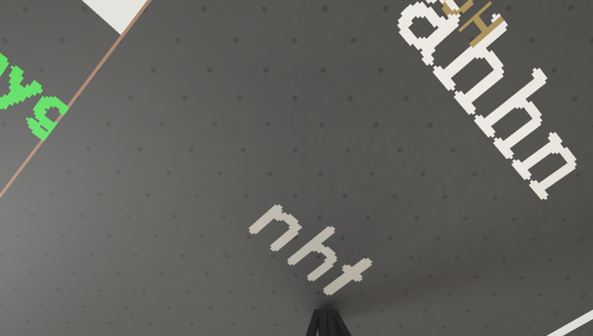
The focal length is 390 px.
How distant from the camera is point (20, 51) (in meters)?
0.078

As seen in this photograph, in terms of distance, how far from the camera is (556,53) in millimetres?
76

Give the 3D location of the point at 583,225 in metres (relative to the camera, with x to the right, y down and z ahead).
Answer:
(0.068, 0.014, 0.092)

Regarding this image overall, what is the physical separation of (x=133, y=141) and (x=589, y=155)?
0.100 meters

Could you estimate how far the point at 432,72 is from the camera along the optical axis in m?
0.078

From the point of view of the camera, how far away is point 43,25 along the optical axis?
7.6cm

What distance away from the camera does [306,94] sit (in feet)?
0.264

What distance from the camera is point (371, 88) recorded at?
0.080 meters

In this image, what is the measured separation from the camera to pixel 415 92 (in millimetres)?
80

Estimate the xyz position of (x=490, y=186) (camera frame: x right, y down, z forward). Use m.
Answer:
(0.044, 0.004, 0.089)

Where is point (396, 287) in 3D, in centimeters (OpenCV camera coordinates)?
(2.6, 3.1, 10.1)

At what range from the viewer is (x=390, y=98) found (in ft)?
0.264

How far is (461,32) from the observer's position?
0.075 m
